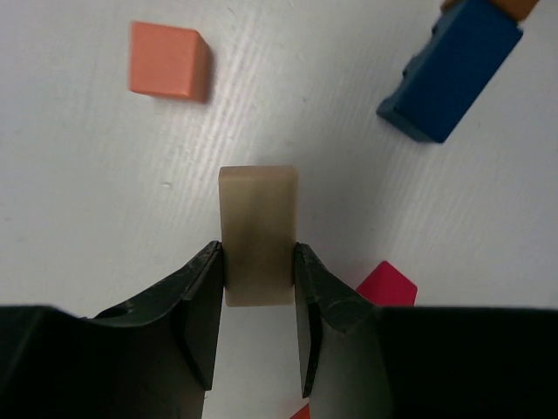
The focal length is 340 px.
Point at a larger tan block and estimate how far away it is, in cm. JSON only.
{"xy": [256, 194], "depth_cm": 12.8}
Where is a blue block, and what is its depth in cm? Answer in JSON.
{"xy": [475, 35], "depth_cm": 14.9}
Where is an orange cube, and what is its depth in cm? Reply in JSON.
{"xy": [169, 56], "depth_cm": 15.1}
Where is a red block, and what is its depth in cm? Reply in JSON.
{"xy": [386, 287], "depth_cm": 19.5}
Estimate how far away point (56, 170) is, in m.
0.192
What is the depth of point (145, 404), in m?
0.066
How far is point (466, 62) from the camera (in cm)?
15.2
